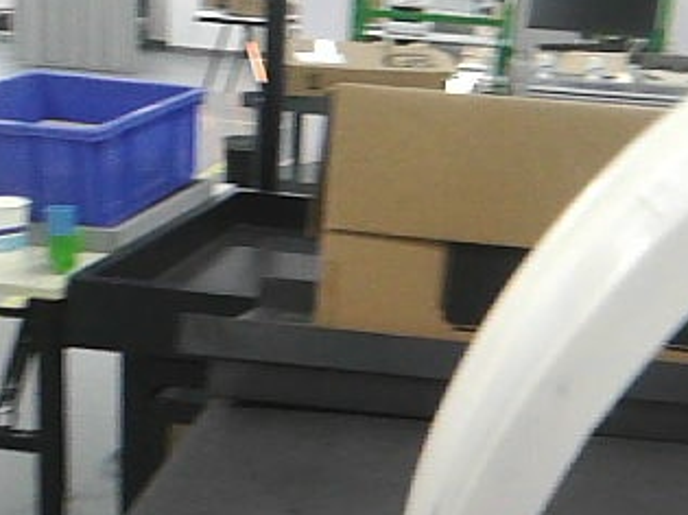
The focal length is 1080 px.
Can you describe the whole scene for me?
The view shows an indoor workspace with a cardboard box resting on a black cart and a blue plastic bin on a surface to the left. A curved white part fills the right foreground, and more boxes, green framing and a dark screen are in the background.
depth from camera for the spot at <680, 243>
Approx. 76 millimeters.
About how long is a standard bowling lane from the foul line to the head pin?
It is about 18.3 metres, or 60 feet, long.
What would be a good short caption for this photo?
Cardboard box on a black cart
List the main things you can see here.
Cardboard boxes, blue bin, black cart, white curved part
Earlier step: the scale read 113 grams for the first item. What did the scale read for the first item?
113 grams
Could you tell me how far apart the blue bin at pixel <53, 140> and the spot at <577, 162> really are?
Approx. 863 millimeters.
